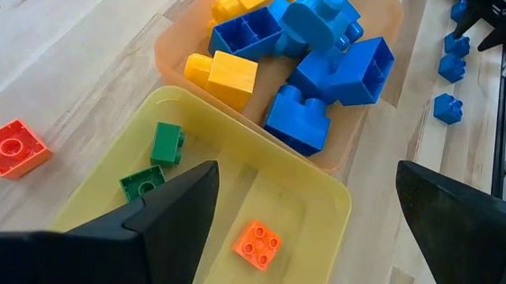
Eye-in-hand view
How far in the gripper's pointing direction does the tiny red block located at (17, 147) lie beyond the fingertips? Roughly is fine. Answer in a sentence.
In the gripper's forward direction, the gap from the tips to the tiny red block located at (17, 147) measures 10 cm.
Estimate the left/right move needed to align the gripper with the tiny red block located at (17, 147). Roughly is fine. Answer in a sentence.
With respect to the gripper tips, the lateral displacement of the tiny red block located at (17, 147) is 21 cm left.
